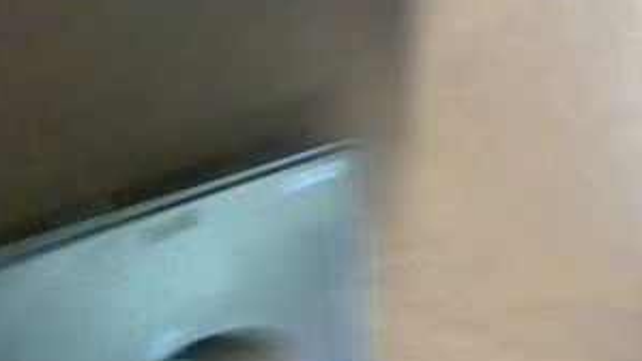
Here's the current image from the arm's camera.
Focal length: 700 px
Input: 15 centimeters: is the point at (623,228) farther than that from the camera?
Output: Yes.
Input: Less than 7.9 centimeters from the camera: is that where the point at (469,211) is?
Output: No.
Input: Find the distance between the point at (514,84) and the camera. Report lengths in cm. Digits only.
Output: 18.4
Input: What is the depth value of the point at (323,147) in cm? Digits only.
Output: 14.6
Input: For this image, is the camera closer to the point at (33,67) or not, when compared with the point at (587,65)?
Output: Yes.
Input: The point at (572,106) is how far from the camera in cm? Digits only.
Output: 20.4
